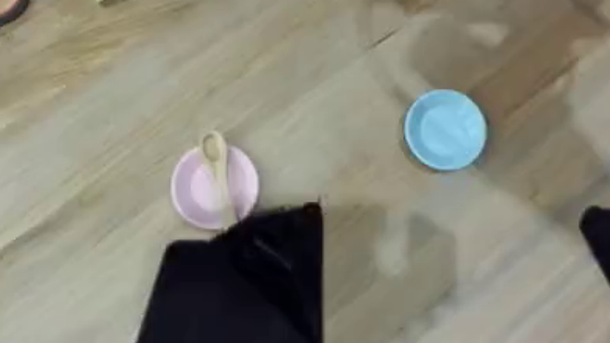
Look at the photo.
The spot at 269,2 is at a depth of 56.6 cm.
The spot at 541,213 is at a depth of 54.4 cm.
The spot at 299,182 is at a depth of 53.9 cm.
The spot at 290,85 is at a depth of 55.4 cm.
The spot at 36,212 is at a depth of 52.4 cm.
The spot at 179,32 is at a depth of 55.7 cm.
